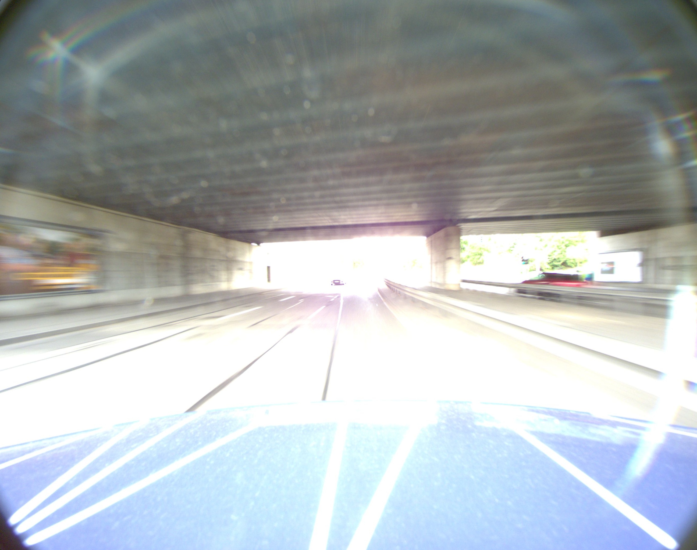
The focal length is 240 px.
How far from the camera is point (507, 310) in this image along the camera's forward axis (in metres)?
8.82

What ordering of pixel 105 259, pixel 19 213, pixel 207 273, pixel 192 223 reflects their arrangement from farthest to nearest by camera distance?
pixel 207 273, pixel 192 223, pixel 105 259, pixel 19 213

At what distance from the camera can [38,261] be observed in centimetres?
941

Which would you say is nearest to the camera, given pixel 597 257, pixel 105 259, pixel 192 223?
pixel 105 259

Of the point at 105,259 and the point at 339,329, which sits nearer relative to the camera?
the point at 339,329

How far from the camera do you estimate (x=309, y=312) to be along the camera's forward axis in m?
10.9

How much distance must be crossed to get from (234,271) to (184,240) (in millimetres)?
6631

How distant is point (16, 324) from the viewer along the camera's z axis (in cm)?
809

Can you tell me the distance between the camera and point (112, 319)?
9147 millimetres

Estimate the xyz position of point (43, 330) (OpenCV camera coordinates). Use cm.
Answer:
(-928, 160, 741)

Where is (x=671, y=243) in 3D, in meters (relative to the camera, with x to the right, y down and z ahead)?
(23.24, -2.48, 17.69)

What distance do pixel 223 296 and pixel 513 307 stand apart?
17617 mm

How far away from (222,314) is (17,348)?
5425mm

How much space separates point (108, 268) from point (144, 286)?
6.98 ft

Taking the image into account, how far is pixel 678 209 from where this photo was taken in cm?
1569

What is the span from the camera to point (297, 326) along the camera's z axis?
7.96m

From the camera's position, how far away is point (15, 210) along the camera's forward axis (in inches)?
349

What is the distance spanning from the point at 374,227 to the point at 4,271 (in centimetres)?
1926

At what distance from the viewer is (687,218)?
1735 centimetres

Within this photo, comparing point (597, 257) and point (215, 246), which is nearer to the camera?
point (215, 246)

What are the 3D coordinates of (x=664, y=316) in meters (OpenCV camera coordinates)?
(11.01, 1.37, 8.58)

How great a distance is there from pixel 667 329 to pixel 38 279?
2007 cm

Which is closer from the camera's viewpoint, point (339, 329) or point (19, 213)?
point (339, 329)
